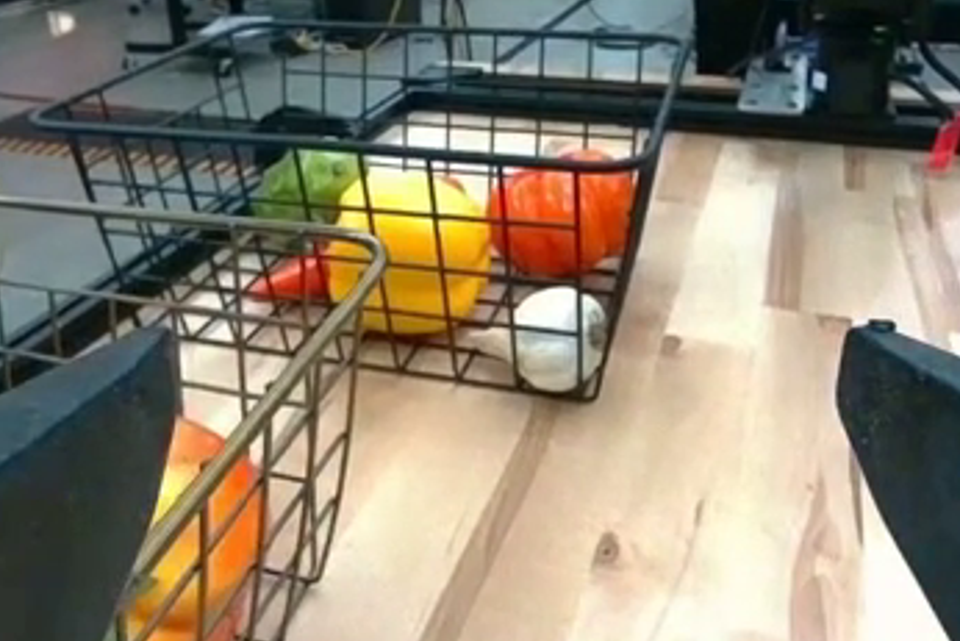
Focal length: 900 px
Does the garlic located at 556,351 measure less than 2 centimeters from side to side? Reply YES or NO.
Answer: NO.
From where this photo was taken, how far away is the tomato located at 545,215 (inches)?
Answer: Around 18.7 inches.
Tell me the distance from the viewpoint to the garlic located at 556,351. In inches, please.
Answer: Around 15.6 inches.
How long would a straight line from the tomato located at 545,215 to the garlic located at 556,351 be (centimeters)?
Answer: Around 9.9 centimeters.
